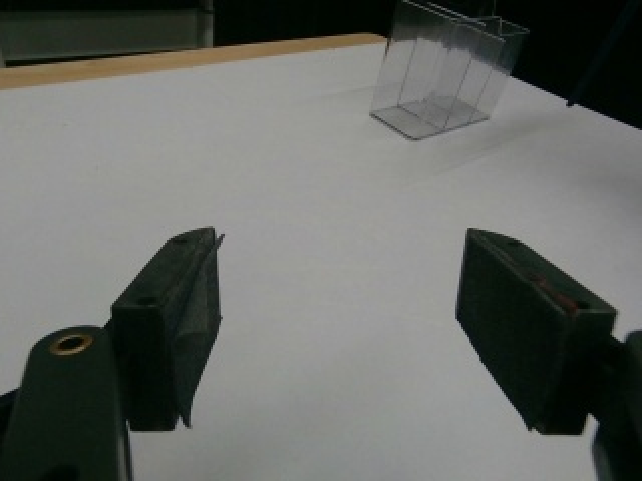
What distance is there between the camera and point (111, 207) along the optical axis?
0.25 metres

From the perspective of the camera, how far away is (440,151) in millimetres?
386

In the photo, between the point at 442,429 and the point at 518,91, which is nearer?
the point at 442,429

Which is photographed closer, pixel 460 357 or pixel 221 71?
pixel 460 357

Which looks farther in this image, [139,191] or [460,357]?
[139,191]

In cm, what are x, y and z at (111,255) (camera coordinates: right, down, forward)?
(-11.1, 0.8, 22.4)

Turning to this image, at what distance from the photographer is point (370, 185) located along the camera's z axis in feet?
1.06

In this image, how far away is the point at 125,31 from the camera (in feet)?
5.17

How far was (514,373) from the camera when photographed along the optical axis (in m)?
0.08

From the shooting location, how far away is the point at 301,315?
0.22 metres

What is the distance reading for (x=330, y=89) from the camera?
45.5 centimetres

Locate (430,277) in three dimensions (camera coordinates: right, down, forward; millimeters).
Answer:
(64, 22, 259)

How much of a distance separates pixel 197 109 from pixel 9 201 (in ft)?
0.57

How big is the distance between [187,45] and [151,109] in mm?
1636

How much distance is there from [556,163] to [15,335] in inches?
17.01

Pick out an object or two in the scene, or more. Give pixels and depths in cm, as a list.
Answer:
- organiser (448, 69): 35.8 cm

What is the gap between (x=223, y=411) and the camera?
0.565ft

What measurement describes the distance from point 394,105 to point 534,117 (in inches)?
7.55
